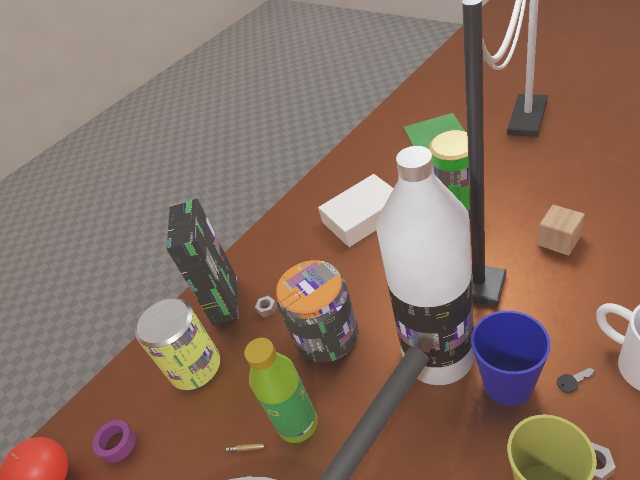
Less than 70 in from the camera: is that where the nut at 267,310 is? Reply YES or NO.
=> YES
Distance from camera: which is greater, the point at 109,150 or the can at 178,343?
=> point at 109,150
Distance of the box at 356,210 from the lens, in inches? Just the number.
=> 33.7
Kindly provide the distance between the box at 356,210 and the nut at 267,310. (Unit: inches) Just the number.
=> 8.2
